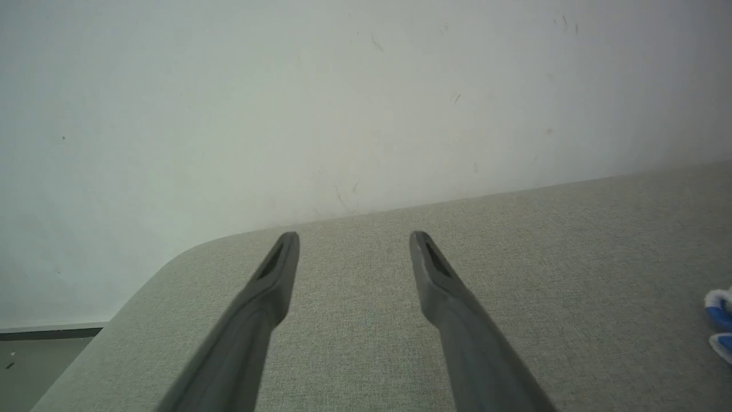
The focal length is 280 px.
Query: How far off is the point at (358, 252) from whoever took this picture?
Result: 32.9 centimeters.
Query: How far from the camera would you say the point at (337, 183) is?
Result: 54.6 centimeters.
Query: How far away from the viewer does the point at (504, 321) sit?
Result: 20.4 centimeters.
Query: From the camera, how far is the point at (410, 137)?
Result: 49.2 centimeters.
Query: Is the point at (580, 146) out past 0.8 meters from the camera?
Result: Nope.
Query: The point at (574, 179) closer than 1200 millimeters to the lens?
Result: Yep.
